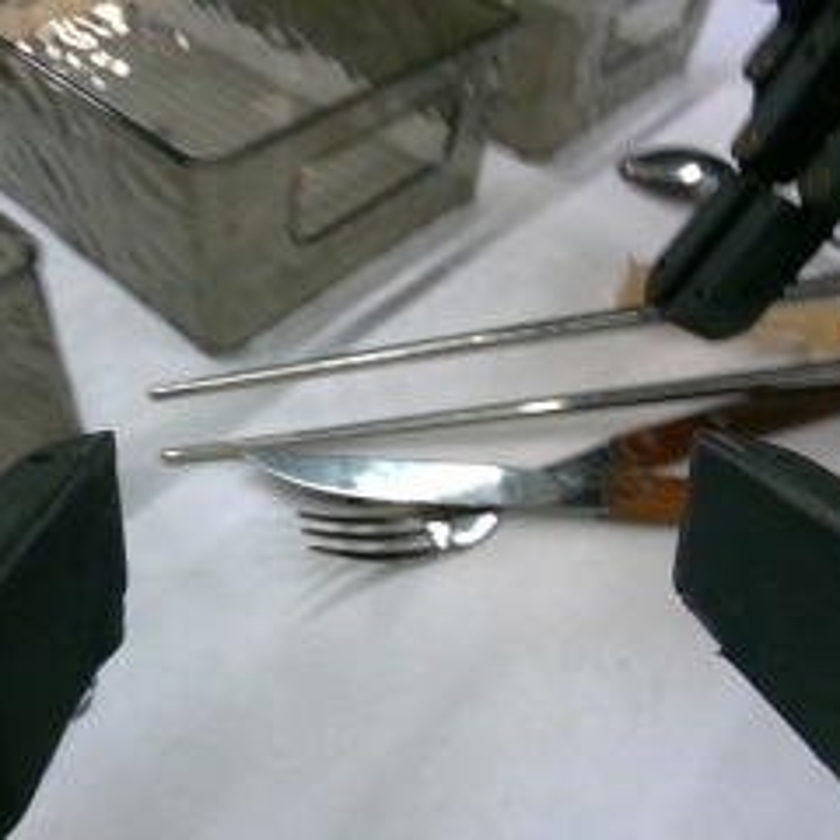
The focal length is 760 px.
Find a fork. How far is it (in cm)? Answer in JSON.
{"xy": [390, 533], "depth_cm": 21.8}
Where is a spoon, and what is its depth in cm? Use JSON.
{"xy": [680, 173], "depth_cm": 34.0}
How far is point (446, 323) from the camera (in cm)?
28.0
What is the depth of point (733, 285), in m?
0.193
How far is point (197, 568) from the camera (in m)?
0.212
